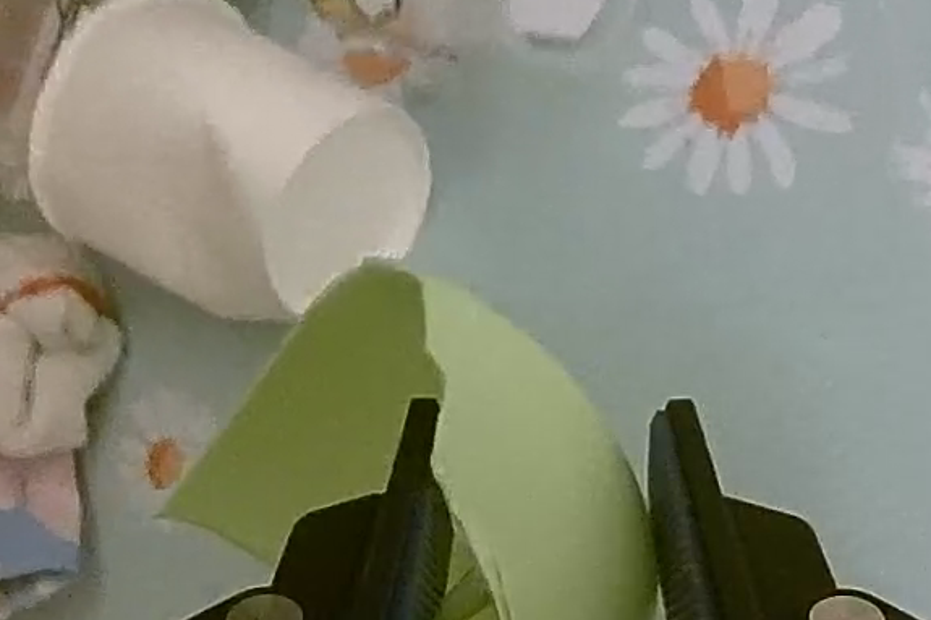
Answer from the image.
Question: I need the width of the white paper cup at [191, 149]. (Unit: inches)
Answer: 2.5in

